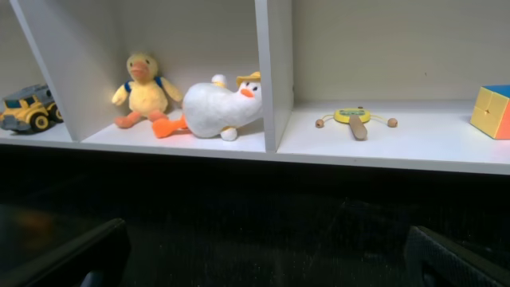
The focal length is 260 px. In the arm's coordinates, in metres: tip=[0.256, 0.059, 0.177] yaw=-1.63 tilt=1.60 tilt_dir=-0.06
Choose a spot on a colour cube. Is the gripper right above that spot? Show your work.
Colour cube: pixel (493, 112)
Where the gripper would land: below the image
Error right in the image: about 0.273 m
Error up in the image: about 0.220 m
Image right, in the arm's axes = (cos(yaw), sin(yaw)) = (cos(-1.63), sin(-1.63)) = (-0.059, -0.998)
Image up, in the arm's axes = (-sin(yaw), cos(yaw)) = (0.998, -0.059)
Move = error right * image right + error up * image up = 0.273 * (-0.059, -0.998) + 0.220 * (0.998, -0.059) = (0.203, -0.285) m
New position = tip + move = (0.256, 0.059) + (0.203, -0.285) = (0.459, -0.226) m
Distance to move = sqrt(0.203^2 + (-0.285)^2) = 0.350 m
Lined up (within 0.02 m)? 0.350 >= 0.02, so no
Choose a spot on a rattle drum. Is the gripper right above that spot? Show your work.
Rattle drum: pixel (355, 119)
Where the gripper would land: below the image
Error right in the image: about 0.128 m
Error up in the image: about 0.266 m
Image right, in the arm's axes = (cos(yaw), sin(yaw)) = (cos(-1.63), sin(-1.63)) = (-0.059, -0.998)
Image up, in the arm's axes = (-sin(yaw), cos(yaw)) = (0.998, -0.059)
Move = error right * image right + error up * image up = 0.128 * (-0.059, -0.998) + 0.266 * (0.998, -0.059) = (0.258, -0.143) m
New position = tip + move = (0.256, 0.059) + (0.258, -0.143) = (0.514, -0.084) m
Distance to move = sqrt(0.258^2 + (-0.143)^2) = 0.295 m
Lined up (within 0.02 m)? 0.295 >= 0.02, so no
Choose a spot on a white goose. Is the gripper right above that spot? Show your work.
White goose: pixel (219, 108)
Where the gripper would land: below the image
Error right in the image: about -0.054 m
Error up in the image: about 0.252 m
Image right, in the arm's axes = (cos(yaw), sin(yaw)) = (cos(-1.63), sin(-1.63)) = (-0.059, -0.998)
Image up, in the arm's axes = (-sin(yaw), cos(yaw)) = (0.998, -0.059)
Move = error right * image right + error up * image up = -0.054 * (-0.059, -0.998) + 0.252 * (0.998, -0.059) = (0.255, 0.039) m
New position = tip + move = (0.256, 0.059) + (0.255, 0.039) = (0.511, 0.098) m
Distance to move = sqrt(0.255^2 + 0.039^2) = 0.258 m
Lined up (within 0.02 m)? 0.258 >= 0.02, so no
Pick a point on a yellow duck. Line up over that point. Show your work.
Yellow duck: pixel (144, 89)
Where the gripper would land: below the image
Error right in the image: about -0.199 m
Error up in the image: about 0.367 m
Image right, in the arm's axes = (cos(yaw), sin(yaw)) = (cos(-1.63), sin(-1.63)) = (-0.059, -0.998)
Image up, in the arm's axes = (-sin(yaw), cos(yaw)) = (0.998, -0.059)
Move = error right * image right + error up * image up = -0.199 * (-0.059, -0.998) + 0.367 * (0.998, -0.059) = (0.378, 0.177) m
New position = tip + move = (0.256, 0.059) + (0.378, 0.177) = (0.634, 0.236) m
Distance to move = sqrt(0.378^2 + 0.177^2) = 0.417 m
Lined up before moving (within 0.02 m)? 0.417 >= 0.02, so no
